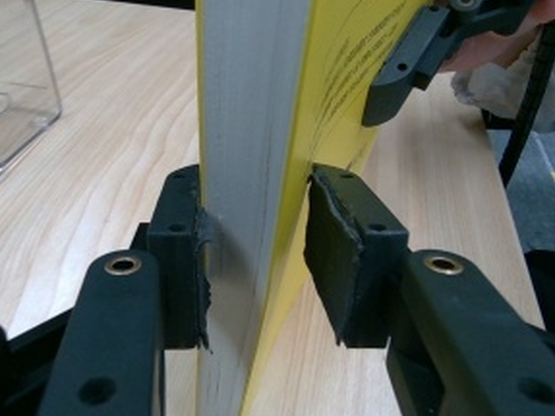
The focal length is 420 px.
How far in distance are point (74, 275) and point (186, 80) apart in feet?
0.735

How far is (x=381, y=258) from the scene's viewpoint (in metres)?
0.079

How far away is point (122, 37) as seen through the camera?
1.396 feet

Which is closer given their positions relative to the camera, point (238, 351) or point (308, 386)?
point (238, 351)

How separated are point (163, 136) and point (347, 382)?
0.687 feet

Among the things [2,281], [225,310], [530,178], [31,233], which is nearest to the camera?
[225,310]

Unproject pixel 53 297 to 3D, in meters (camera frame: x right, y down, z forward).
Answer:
(-0.111, 0.044, 0.196)

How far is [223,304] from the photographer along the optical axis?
9.9cm

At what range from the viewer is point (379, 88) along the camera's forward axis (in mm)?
151

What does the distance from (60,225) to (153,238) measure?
18.5 cm

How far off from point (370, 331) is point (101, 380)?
0.055m

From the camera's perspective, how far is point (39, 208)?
23.9 cm

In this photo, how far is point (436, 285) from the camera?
0.232ft

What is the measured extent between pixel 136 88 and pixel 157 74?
32 millimetres

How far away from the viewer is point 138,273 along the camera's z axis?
0.070 metres

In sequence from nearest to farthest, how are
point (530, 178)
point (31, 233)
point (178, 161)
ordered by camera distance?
point (31, 233) → point (178, 161) → point (530, 178)

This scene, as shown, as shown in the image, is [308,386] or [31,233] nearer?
[308,386]

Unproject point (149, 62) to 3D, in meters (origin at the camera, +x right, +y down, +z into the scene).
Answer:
(-0.122, -0.139, 0.390)

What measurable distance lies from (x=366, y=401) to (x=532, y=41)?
237mm

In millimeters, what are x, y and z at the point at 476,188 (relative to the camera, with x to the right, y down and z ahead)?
(130, -13, 292)

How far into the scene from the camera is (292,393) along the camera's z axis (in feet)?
0.584

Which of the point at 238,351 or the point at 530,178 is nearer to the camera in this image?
the point at 238,351

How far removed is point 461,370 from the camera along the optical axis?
0.056 metres
